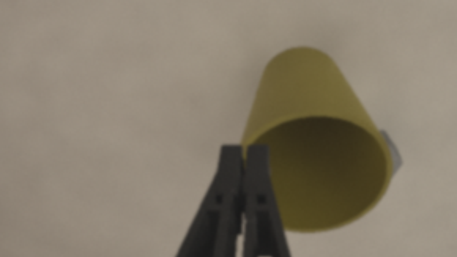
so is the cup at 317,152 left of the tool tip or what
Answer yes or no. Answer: no
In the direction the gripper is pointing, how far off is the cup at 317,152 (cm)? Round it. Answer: 12 cm
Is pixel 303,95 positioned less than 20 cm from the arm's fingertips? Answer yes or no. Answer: yes
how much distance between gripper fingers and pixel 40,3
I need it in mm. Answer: 226 mm
